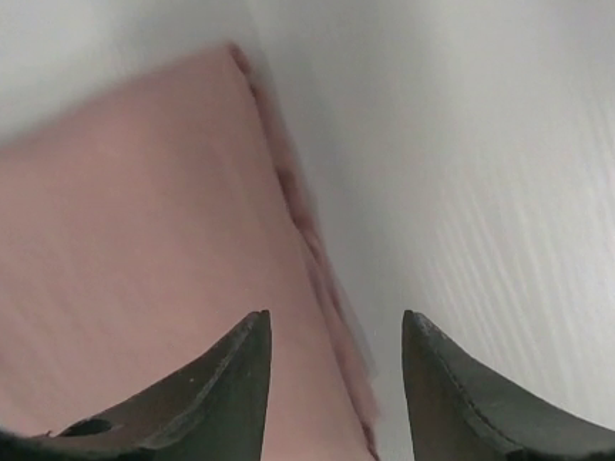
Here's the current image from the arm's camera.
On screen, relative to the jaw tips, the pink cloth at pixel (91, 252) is higher.
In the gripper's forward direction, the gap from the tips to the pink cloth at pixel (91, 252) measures 12.0 centimeters.
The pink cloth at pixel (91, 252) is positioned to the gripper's left.
